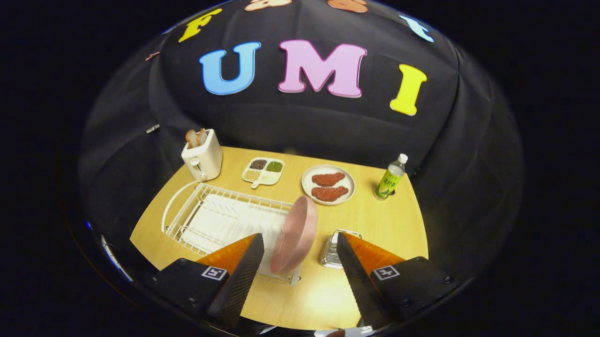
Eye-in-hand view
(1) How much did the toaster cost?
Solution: The photo doesn't show what the toaster cost, so I can't tell.
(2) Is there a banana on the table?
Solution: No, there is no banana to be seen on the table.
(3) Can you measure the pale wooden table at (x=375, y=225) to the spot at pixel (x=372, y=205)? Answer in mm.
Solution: 92
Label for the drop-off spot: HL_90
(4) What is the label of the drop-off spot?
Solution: The drop-off spot is labelled HL_90.
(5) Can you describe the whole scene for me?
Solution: A wooden table stands in front of a black cloth backdrop decorated with large colourful letters. On the table are a white toaster, a small divided dish, a plate with two reddish-brown pieces of food, a bottle and a white wire rack with a pink pan or bowl tilted up by it. Two gripper fingers reach in from the bottom of the view.
